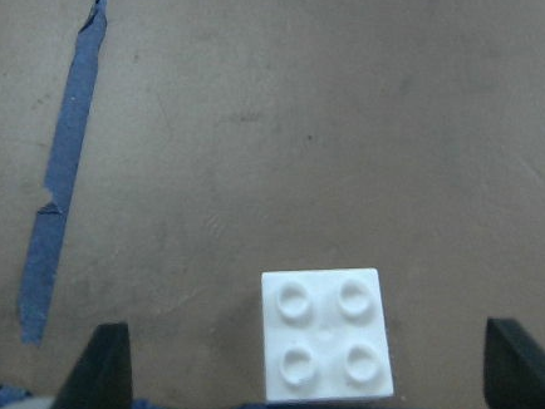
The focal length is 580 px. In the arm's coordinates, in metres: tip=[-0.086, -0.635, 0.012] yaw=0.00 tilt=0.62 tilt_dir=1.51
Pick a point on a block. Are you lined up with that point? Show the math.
Block: at (327, 354)
Where the gripper would land if it went straight down: (304, 335)
Gap right in the image ≈ 0.005 m
Gap up in the image ≈ -0.007 m
Image right, in the arm's axes = (cos(yaw), sin(yaw)) = (cos(0.00), sin(0.00)) = (1.000, 0.000)
Image up, in the arm's axes = (-sin(yaw), cos(yaw)) = (0.000, 1.000)
Move = gap right · image right + gap up · image up = 0.005 · (1.000, 0.000) + (-0.007) · (0.000, 1.000) = (0.005, -0.007) m
Goal = tip + move = (-0.086, -0.635) + (0.005, -0.007) = (-0.081, -0.642) m
Distance to move = √(0.005² + (-0.007)²) = 0.009 m
Lined up (within 0.02 m)? 0.009 < 0.02, so yes
